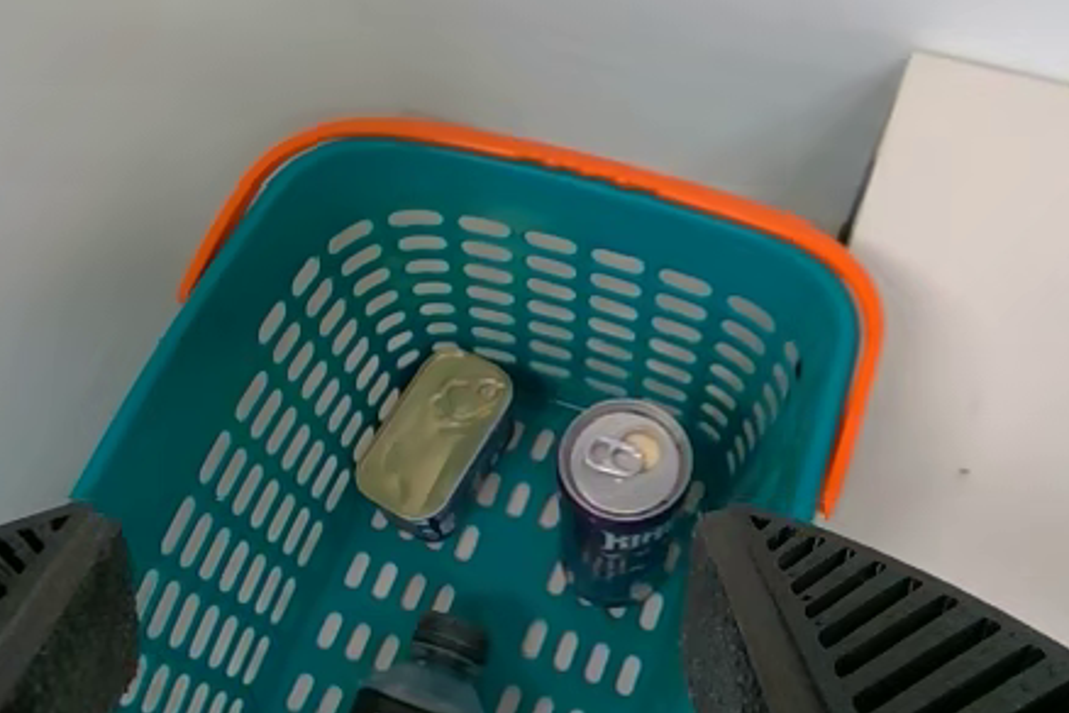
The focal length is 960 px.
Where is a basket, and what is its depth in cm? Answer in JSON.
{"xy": [379, 245], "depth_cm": 47.9}
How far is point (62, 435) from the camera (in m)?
0.493
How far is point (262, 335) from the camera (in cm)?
43.1
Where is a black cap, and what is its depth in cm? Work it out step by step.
Location: (460, 640)
Opposite edges: (418, 628), (486, 647)
Span in pixels = √((486 - 418)² + (647 - 628)²) = 71 px
Physical span ≈ 3.5 cm
Distance = focal length · physical span / span in pixels = 960 · 3.5 / 71 = 47.3 cm
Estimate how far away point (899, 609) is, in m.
0.095
